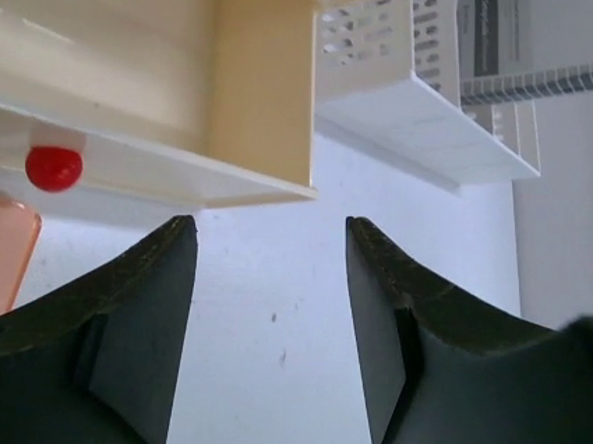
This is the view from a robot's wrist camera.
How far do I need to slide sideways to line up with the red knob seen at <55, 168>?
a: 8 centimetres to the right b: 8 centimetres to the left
b
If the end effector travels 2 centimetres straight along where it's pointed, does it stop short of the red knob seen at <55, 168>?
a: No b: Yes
b
